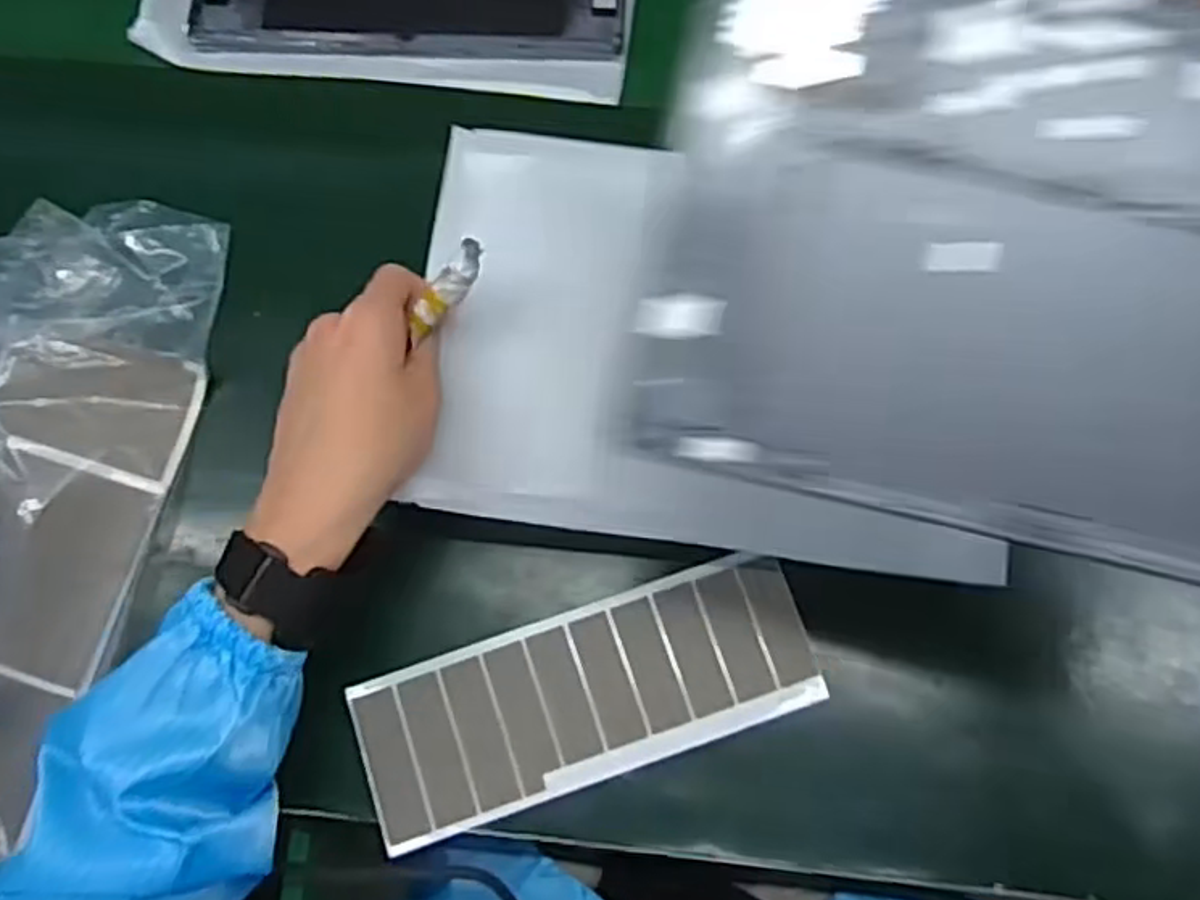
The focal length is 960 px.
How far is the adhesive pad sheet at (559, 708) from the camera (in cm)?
46.0
